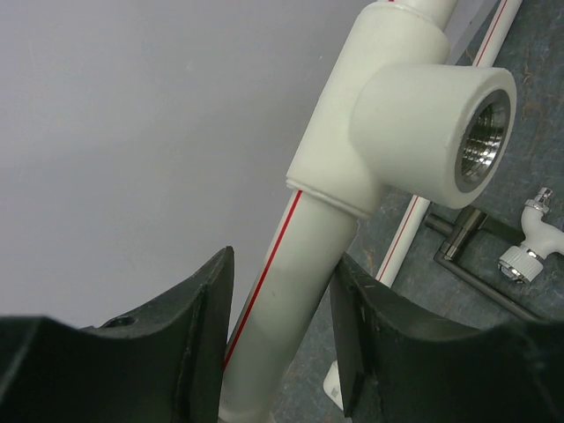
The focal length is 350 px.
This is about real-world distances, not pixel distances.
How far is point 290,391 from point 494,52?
2.029 ft

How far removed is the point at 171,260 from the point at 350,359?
436 millimetres

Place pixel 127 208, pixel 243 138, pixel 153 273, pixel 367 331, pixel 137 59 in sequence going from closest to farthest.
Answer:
pixel 367 331
pixel 137 59
pixel 127 208
pixel 243 138
pixel 153 273

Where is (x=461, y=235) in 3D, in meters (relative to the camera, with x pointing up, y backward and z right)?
(-0.029, -0.436, 0.221)

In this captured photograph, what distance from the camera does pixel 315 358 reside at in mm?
581

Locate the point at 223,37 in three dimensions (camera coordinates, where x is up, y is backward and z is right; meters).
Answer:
(0.198, -0.387, -0.072)

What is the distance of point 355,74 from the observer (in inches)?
4.22

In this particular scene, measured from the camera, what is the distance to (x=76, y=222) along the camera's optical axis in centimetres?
40.6

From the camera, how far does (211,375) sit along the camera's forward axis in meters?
0.102

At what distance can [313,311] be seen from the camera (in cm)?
12.6

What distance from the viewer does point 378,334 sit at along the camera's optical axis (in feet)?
0.240

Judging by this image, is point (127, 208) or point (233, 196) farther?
point (233, 196)

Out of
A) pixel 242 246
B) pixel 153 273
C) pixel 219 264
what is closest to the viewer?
pixel 219 264

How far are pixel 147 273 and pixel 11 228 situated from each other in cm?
16.8

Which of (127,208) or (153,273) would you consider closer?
(127,208)

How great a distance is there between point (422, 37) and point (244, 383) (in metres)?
0.129

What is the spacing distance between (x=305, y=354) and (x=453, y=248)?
12.33 inches

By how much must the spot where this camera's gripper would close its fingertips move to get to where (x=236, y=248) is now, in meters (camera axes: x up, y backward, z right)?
(-0.036, -0.394, -0.077)

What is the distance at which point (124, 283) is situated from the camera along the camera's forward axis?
1.567 ft

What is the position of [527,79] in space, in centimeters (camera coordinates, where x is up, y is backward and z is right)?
(17.5, -44.7, 31.5)

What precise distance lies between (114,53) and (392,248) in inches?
16.66

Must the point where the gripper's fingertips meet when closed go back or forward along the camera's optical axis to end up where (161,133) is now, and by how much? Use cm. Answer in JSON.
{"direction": "forward", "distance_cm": 25.6}

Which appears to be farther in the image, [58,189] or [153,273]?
[153,273]

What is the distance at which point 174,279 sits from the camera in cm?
51.6

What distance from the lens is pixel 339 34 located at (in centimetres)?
45.2

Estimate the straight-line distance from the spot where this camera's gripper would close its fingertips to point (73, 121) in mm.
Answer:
323

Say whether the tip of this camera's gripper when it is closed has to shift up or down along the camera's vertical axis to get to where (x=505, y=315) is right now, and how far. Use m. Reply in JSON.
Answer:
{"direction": "down", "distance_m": 0.101}
